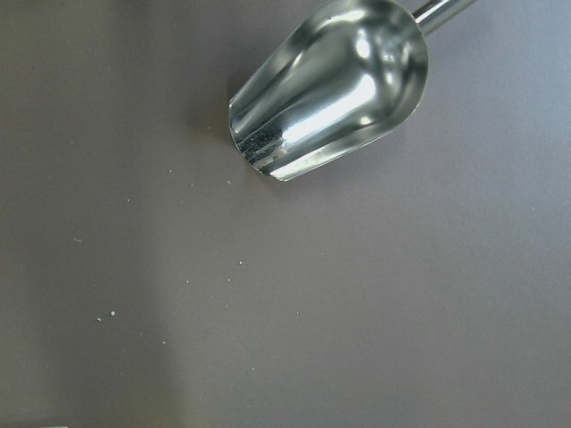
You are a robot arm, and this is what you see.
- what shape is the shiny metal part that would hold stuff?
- it's a curved, open trough with a rounded back end.
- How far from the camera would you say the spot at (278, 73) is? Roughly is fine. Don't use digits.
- two hundred ninety millimetres
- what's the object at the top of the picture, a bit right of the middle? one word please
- scoop
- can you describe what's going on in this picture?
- a shiny metal scoop is lying on a plain grey surface, with its handle running off the top edge. a few tiny pale specks are scattered across the surface, and most of it is otherwise empty.
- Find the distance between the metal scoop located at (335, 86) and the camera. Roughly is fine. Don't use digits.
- two hundred ninety-three millimetres
